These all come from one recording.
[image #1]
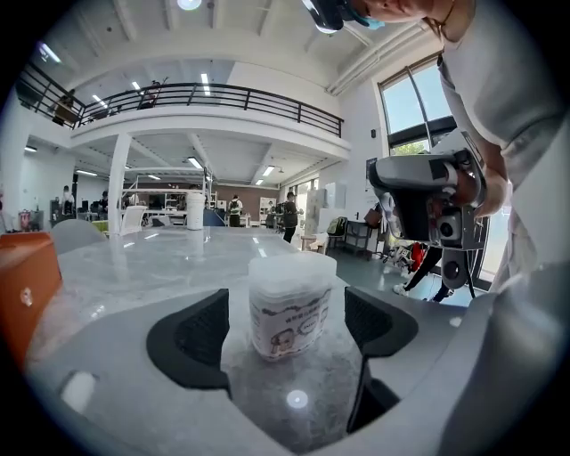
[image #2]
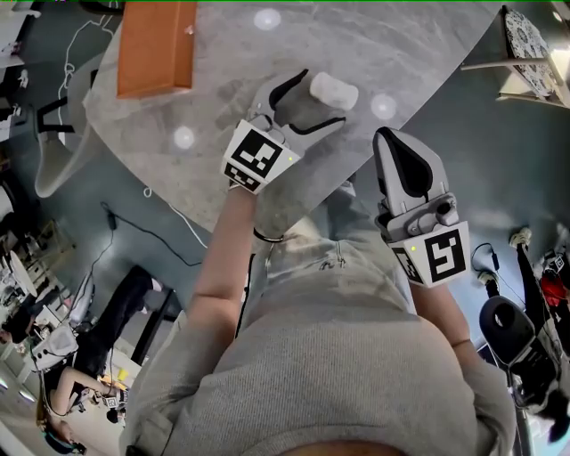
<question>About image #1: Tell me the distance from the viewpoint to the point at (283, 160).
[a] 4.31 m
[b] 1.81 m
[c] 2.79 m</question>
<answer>[a]</answer>
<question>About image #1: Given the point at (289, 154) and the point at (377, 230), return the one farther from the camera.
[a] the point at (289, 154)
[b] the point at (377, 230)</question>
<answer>[a]</answer>
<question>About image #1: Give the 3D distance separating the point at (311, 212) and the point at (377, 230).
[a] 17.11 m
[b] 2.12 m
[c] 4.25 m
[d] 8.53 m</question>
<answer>[b]</answer>
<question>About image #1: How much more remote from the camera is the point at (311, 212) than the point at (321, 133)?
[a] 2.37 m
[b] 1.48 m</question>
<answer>[b]</answer>
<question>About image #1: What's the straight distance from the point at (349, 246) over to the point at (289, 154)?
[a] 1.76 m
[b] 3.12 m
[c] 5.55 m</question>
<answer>[b]</answer>
